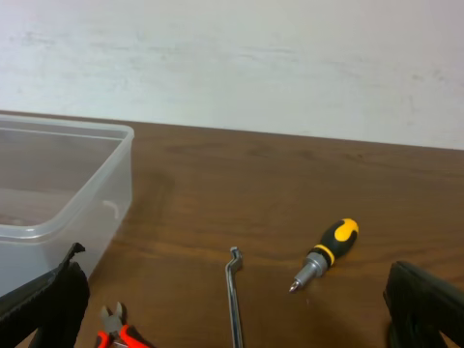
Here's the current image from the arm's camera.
The camera is separated from the box @ (29, 175) by thirty-six centimetres.
The distance separating the black-and-yellow screwdriver @ (338, 238) and the pliers @ (117, 329) is roughly twenty-three centimetres.
The width of the black-and-yellow screwdriver @ (338, 238) is three centimetres.
In the depth comparison of the pliers @ (117, 329) and the black-and-yellow screwdriver @ (338, 238), the closer one is the pliers.
